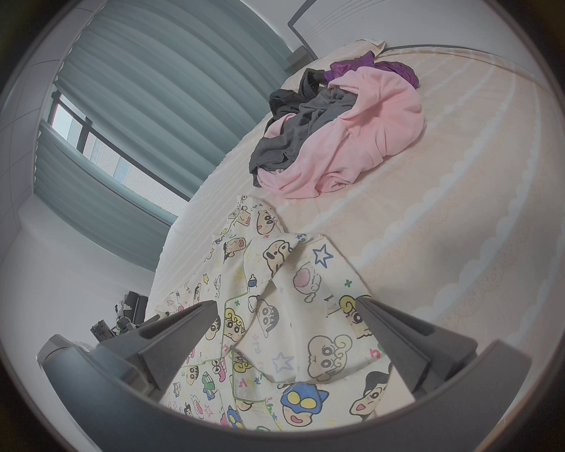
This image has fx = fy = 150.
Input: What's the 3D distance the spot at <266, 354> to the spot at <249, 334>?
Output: 4.2cm.
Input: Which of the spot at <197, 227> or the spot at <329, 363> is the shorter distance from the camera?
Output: The spot at <329, 363>.
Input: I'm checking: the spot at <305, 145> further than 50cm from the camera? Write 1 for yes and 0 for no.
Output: 0
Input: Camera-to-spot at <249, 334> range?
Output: 18.3cm.
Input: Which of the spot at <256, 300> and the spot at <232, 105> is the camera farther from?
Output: The spot at <232, 105>.
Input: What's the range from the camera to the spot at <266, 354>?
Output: 15.0cm.
